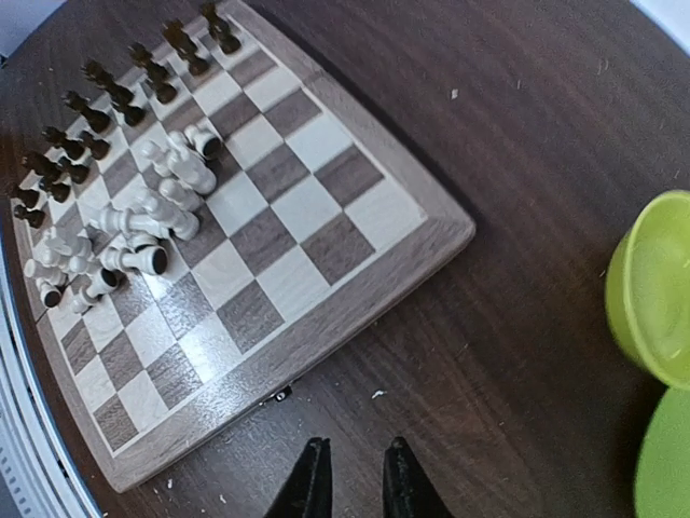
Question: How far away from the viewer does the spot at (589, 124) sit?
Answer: 222 millimetres or so.

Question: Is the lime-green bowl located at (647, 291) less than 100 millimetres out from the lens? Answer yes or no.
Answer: no

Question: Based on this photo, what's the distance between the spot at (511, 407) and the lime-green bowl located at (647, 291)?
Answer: They're about 117 millimetres apart.

